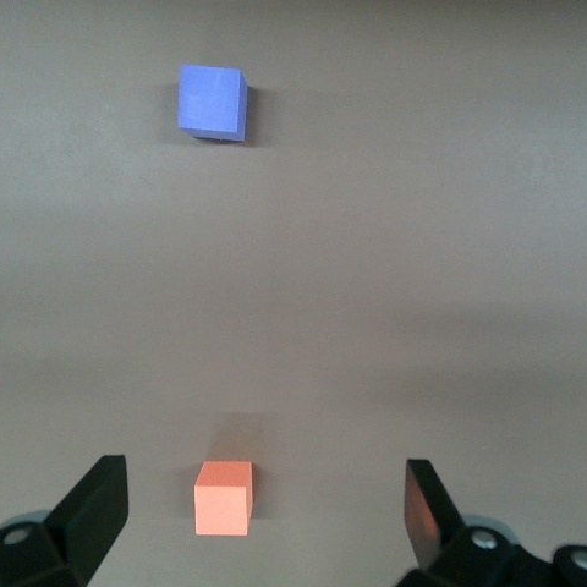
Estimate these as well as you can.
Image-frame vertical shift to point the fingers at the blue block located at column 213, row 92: up
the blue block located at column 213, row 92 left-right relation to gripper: left
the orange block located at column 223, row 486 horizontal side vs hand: left
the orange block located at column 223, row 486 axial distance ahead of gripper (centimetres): 36.4
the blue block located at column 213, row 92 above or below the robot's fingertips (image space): above
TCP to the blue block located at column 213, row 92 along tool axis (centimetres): 33.6
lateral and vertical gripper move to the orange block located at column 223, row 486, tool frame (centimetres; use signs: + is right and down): -7.7, 20.5
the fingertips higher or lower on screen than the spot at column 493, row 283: lower
